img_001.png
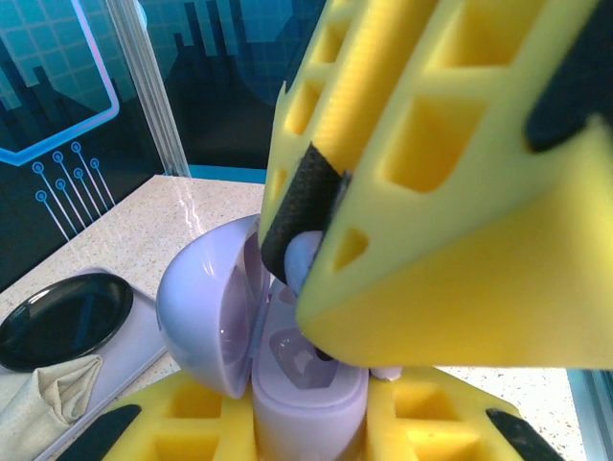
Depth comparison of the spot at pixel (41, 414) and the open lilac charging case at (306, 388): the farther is the spot at pixel (41, 414).
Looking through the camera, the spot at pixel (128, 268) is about 54.1cm away.
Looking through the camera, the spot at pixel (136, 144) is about 73.0cm away.
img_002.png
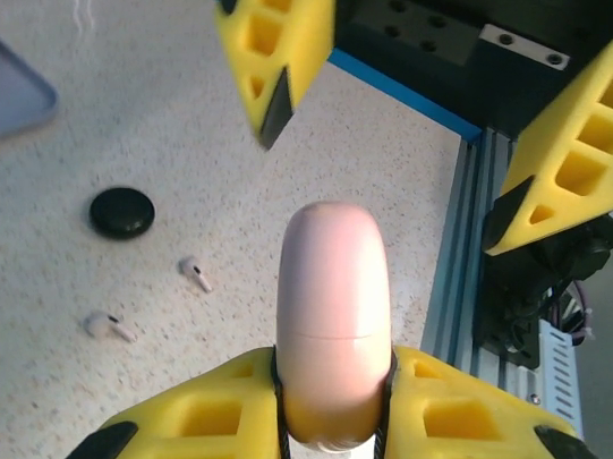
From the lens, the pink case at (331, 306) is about 7.0cm away.
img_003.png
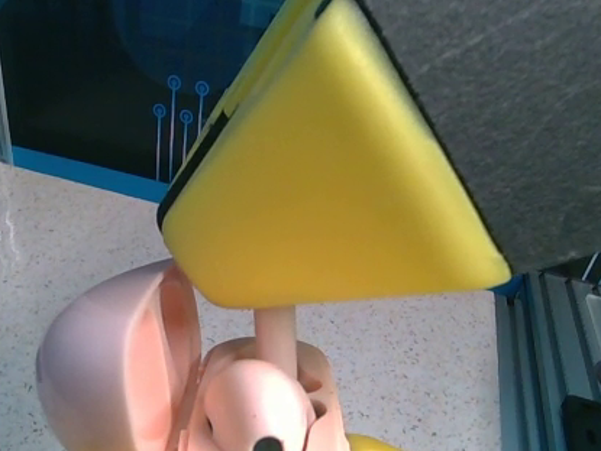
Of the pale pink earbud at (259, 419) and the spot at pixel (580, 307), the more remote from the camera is the spot at pixel (580, 307).
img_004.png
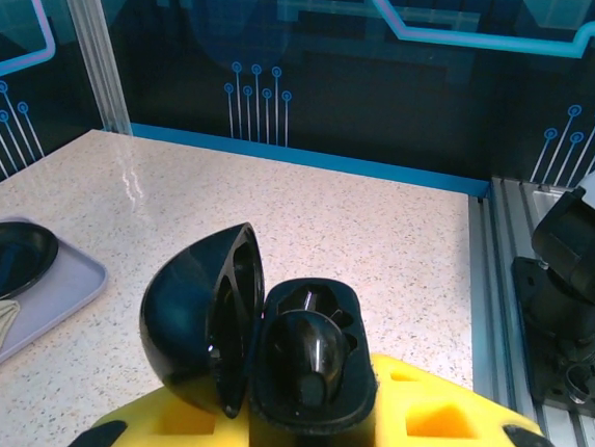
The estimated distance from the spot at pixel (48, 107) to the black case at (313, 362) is 79.9cm.
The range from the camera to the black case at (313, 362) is 5.6cm.
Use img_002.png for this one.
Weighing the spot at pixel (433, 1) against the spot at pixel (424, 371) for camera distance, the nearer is the spot at pixel (424, 371).
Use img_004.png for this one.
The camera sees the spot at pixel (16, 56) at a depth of 62.9cm.
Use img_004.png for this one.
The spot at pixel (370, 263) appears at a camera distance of 49.8cm.
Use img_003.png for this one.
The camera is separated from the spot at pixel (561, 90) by 5.9cm.
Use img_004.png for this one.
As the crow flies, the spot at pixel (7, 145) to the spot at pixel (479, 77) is 73.2cm.
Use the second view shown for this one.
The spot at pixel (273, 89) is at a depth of 12.6cm.
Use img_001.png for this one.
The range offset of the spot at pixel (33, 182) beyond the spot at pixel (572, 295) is 52.2cm.
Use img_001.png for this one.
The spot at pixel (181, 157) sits 80.1cm from the camera.
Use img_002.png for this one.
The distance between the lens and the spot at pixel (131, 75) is 48.6cm.
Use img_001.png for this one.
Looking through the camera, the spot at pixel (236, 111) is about 71.4cm away.
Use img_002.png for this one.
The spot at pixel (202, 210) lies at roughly 40.8cm from the camera.
